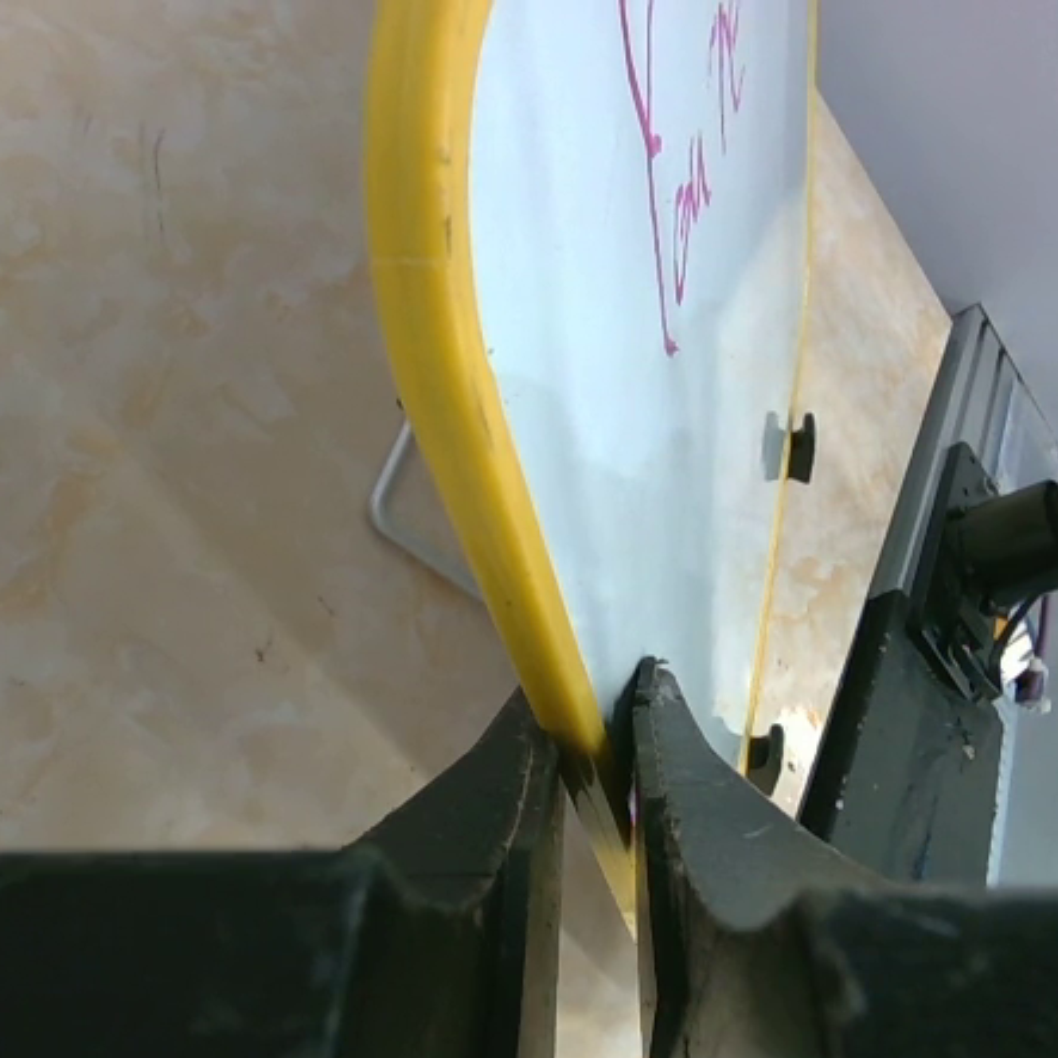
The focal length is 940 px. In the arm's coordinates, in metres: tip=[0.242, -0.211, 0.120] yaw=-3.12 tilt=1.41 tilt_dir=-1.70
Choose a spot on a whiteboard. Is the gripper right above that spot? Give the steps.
Whiteboard: pixel (638, 125)
Spot straight below the gripper: (289, 809)
Gap right in the picture ≈ -0.039 m, ignoring height (the point only appears right of the landing spot because of the viewpoint)
Gap up in the picture ≈ 0.052 m
Picture right, in the arm's axes = (cos(yaw), sin(yaw)) = (cos(-3.12), sin(-3.12)) = (-1.000, -0.022)
Picture up, in the arm's axes = (-sin(yaw), cos(yaw)) = (0.022, -1.000)
Move = gap right × picture right + gap up × picture up = -0.039 × (-1.000, -0.022) + 0.052 × (0.022, -1.000) = (0.040, -0.051) m
Goal = tip + move = (0.242, -0.211) + (0.040, -0.051) = (0.282, -0.262) m
Distance to move = √(0.040² + (-0.051)²) = 0.065 m
Lined up (within 0.02 m)? 0.065 ≥ 0.02, so no
